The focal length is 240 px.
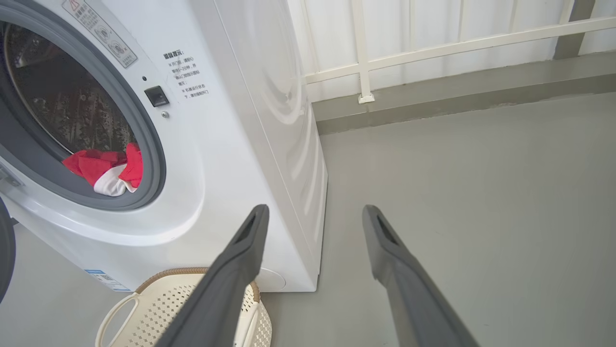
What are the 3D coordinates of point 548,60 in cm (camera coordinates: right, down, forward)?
(110.9, -60.7, 101.3)

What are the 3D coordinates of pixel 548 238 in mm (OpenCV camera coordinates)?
(533, 100, 498)

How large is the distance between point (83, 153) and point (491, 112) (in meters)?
1.314

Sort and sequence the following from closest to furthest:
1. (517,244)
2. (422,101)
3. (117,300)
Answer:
(517,244) < (117,300) < (422,101)

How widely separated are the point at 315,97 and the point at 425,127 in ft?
1.921

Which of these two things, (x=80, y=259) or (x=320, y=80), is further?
(x=320, y=80)

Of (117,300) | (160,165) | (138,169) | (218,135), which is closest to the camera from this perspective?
(218,135)

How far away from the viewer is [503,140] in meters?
0.787

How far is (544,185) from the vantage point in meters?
0.605

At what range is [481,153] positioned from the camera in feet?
2.505

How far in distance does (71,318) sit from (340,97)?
54.12 inches

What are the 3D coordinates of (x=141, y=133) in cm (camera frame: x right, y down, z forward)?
(-22.1, -8.0, 31.3)

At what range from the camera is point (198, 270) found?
488 millimetres

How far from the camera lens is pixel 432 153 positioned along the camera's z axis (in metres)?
0.826

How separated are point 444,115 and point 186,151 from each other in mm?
1050

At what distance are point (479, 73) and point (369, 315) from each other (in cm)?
124.0

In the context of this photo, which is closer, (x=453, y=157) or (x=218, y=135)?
(x=218, y=135)

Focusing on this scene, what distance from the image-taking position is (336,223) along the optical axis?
2.270 feet

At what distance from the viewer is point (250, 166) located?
1.011 ft

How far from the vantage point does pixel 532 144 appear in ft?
2.407

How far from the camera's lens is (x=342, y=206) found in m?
0.735

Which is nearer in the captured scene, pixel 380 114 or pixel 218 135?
pixel 218 135

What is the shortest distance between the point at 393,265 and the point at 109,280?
797 millimetres
